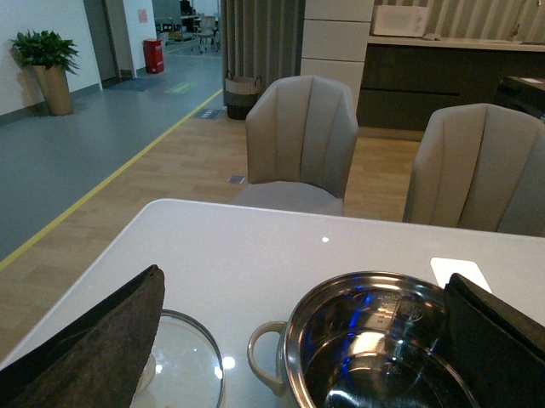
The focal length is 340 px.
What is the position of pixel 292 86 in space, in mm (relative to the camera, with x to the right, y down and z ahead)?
(91, -531, 1467)

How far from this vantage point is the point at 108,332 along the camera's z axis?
0.236 ft

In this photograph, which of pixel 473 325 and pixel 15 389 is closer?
pixel 15 389

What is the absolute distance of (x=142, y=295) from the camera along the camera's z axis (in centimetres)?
8.5

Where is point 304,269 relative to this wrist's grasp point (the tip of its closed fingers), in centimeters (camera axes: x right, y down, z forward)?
(5.4, 9.4, 55.2)

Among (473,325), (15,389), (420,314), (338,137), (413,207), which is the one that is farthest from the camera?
(338,137)

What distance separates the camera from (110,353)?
73mm

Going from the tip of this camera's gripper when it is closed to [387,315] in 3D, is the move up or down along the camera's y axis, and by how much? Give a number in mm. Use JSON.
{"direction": "down", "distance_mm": 110}

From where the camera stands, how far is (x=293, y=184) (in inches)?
62.34

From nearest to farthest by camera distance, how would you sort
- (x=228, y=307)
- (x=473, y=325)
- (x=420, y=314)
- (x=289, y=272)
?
(x=473, y=325) < (x=420, y=314) < (x=228, y=307) < (x=289, y=272)

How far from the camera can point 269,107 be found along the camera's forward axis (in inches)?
57.27

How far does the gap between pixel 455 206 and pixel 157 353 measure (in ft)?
3.604

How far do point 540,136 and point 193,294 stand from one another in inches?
44.25

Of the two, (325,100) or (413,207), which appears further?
(325,100)

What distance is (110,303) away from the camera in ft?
0.263

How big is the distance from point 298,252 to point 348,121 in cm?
82.2

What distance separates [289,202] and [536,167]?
2.803ft

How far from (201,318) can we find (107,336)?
1.642ft

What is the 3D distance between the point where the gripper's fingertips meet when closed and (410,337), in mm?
373

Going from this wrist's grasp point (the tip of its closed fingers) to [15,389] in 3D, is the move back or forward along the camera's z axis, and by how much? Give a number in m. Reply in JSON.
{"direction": "back", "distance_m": 0.045}

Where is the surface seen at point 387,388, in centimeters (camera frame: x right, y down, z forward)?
(13.8, 21.6, 40.3)

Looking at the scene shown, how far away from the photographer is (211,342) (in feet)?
1.632

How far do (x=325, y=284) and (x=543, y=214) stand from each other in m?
1.011

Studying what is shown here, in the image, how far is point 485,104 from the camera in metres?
1.133

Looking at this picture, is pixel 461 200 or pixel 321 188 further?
pixel 321 188

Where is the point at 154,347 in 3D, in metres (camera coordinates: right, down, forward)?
(-0.170, 0.201, 0.492)

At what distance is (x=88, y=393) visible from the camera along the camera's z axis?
67mm
